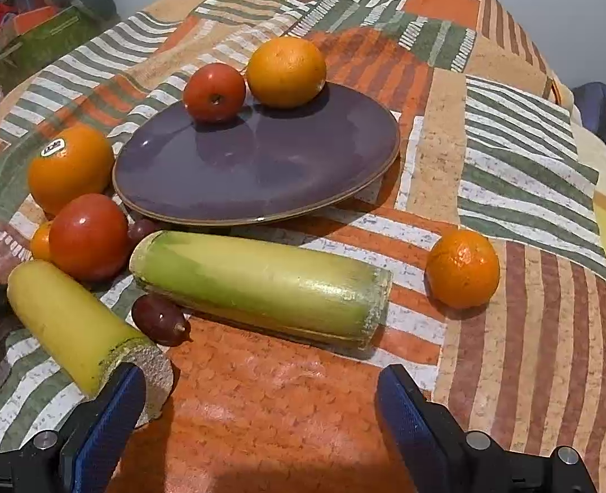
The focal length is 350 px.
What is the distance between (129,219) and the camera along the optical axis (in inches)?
7.73

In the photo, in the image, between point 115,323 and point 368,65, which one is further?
point 368,65

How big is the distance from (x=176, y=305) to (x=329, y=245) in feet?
0.260

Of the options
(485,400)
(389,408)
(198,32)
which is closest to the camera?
(389,408)

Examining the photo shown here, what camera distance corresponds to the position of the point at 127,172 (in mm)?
208

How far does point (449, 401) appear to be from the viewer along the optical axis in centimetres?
12.9

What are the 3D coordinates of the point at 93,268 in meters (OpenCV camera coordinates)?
(-0.104, 0.009, 0.152)

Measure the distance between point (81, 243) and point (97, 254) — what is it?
0.010 metres

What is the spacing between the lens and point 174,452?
0.330 ft

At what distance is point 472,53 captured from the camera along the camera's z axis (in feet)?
1.195

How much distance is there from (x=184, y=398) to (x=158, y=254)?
6.3 cm

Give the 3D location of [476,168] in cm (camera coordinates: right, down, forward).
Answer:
(11.9, -5.5, 21.4)

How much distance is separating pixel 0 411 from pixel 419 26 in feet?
1.717

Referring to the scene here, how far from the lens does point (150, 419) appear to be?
10.8 cm

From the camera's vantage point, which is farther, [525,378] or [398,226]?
[398,226]

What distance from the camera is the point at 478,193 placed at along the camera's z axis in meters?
0.214

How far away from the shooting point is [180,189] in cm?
20.7

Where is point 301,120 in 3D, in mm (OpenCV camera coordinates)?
(0, -95, 254)

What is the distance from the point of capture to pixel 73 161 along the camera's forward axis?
17.8cm

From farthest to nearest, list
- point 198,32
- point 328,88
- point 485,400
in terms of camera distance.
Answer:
point 198,32
point 328,88
point 485,400

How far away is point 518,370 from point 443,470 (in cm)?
10.1

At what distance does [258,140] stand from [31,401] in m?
0.213

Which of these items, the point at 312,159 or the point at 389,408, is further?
the point at 312,159
